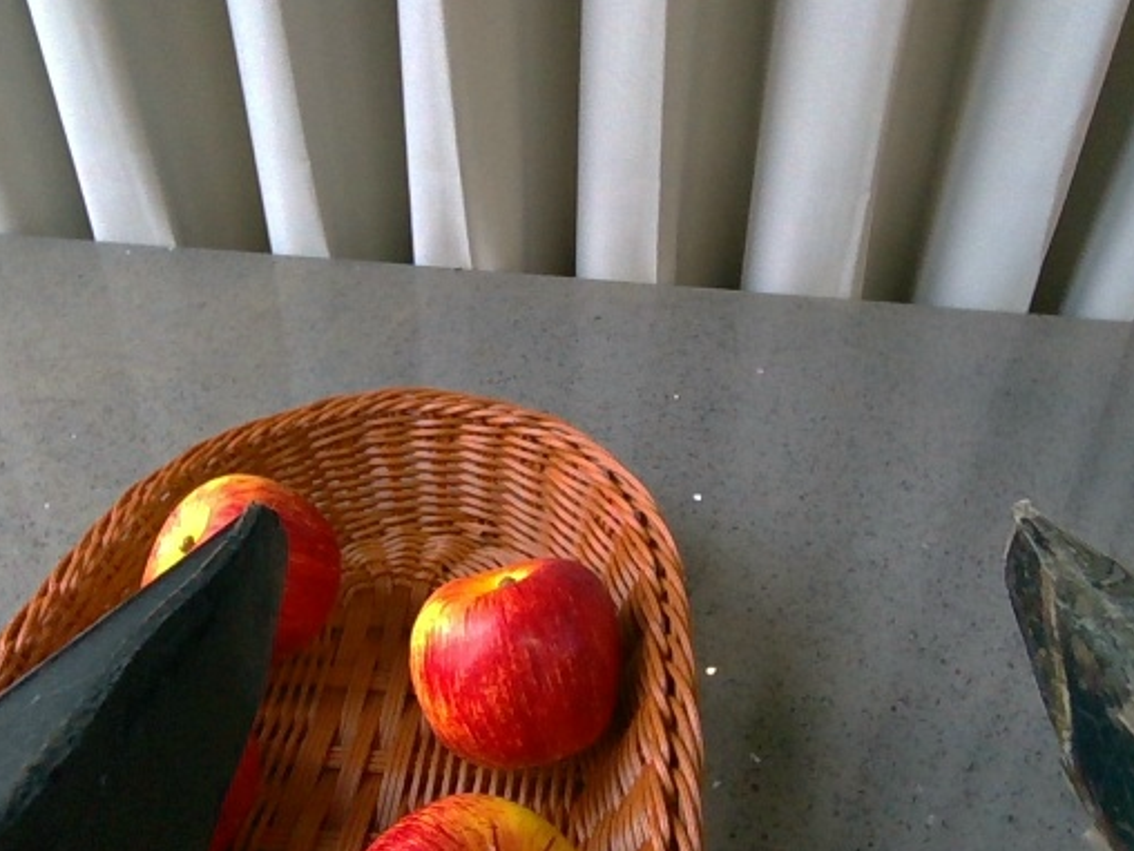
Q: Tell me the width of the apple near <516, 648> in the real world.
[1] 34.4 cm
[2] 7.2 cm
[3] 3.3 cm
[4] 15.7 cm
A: 2
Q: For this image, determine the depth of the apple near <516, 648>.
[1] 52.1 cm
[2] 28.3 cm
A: 2
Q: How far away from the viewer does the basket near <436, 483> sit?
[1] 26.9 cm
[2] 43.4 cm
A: 2
